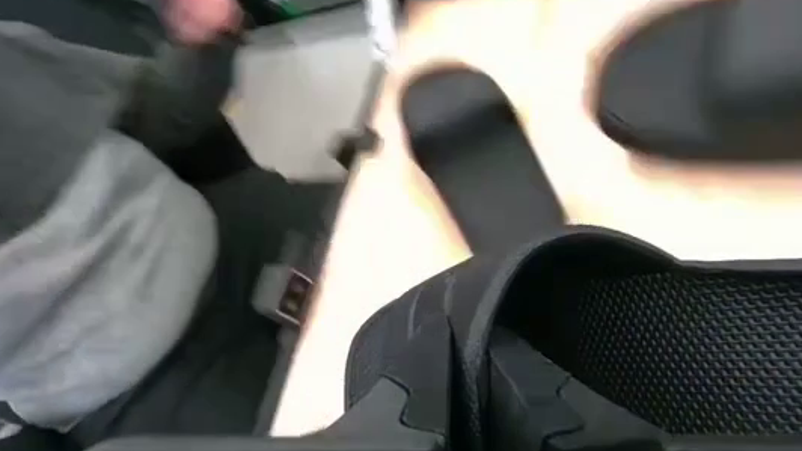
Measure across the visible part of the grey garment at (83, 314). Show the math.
True size ~ 24.6 cm
Edges: (17, 237), (139, 379)
Apparent size = sqrt((139 - 17)**2 + (379 - 237)**2) = 187 px
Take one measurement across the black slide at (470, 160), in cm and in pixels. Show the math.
True size ~ 9.1 cm
Edges: (431, 180), (523, 135)
Apparent size = sqrt((523 - 431)**2 + (180 - 135)**2) = 102 px
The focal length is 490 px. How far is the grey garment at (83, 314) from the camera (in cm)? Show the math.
Depth = focal length * true size / apparent size = 490 * 24.6 / 187 = 64.5 cm
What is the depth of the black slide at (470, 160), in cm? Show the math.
Depth = focal length * true size / apparent size = 490 * 9.1 / 102 = 43.7 cm
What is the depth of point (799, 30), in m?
0.173
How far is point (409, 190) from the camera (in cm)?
48.2
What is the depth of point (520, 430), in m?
0.067
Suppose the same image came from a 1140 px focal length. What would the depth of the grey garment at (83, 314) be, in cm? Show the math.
Depth = focal length * true size / apparent size = 1140 * 24.6 / 187 = 150.0 cm
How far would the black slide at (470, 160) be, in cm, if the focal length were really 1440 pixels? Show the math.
Depth = focal length * true size / apparent size = 1440 * 9.1 / 102 = 128.5 cm
